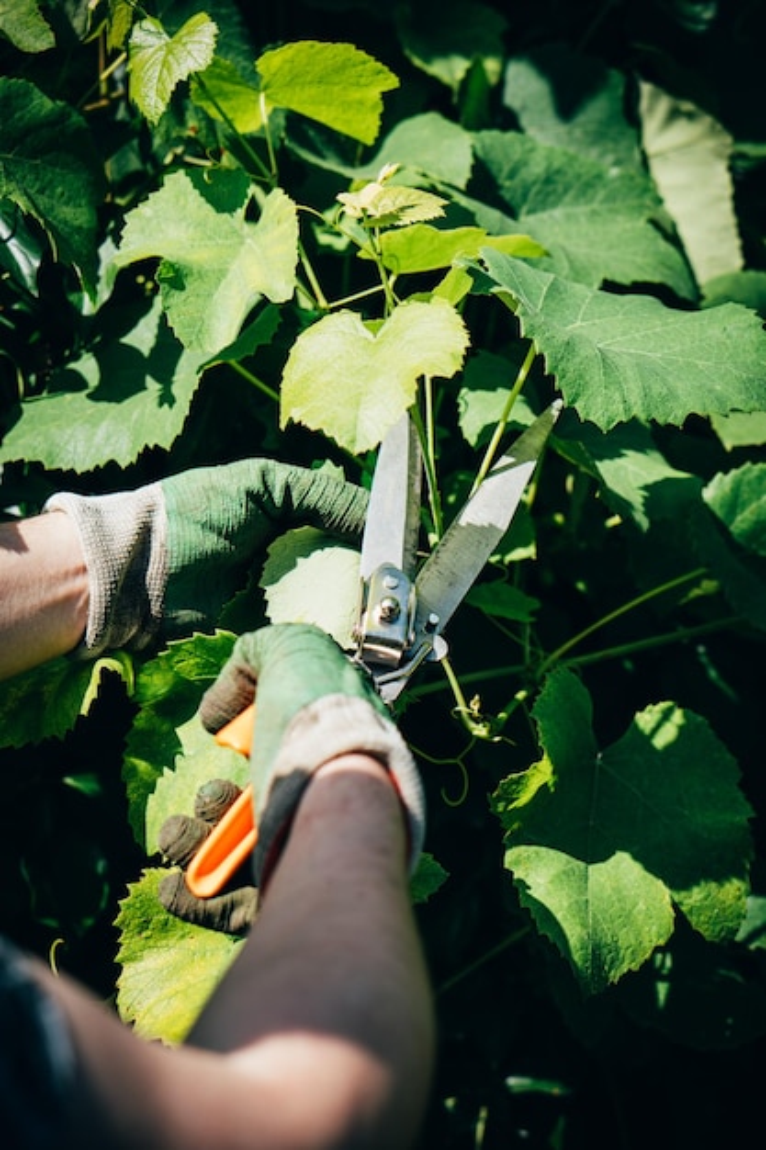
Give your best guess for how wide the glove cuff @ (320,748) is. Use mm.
85 mm.
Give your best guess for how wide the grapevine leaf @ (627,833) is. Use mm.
161 mm.
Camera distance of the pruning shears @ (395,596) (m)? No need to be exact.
0.76 m.
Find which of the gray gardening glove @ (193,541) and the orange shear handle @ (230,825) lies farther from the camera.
The gray gardening glove.
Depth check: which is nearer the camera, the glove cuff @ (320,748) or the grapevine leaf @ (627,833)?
The glove cuff.
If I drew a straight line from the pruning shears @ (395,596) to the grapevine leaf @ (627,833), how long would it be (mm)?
207 mm.
